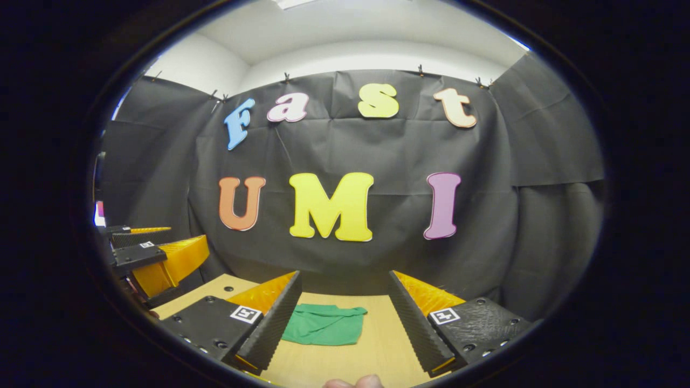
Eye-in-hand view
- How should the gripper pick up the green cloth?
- Pinch a raised fold of it gently between the jaws and lift slowly.
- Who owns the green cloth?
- I can't tell who owns it from a photo.
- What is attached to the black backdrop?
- Colourful letters: F, a, s, t, U, M, I; and small clips along the top
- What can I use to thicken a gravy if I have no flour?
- Cornstarch mixed with cold water
- What's the camera depth reading for the surface at (294, 167)?
- 28.4in
- how far is it the surface at (259, 243) to the point seen at (324, 325)
- 19.8in
- Find the depth of the point seen at (324, 325).
- 18.5in
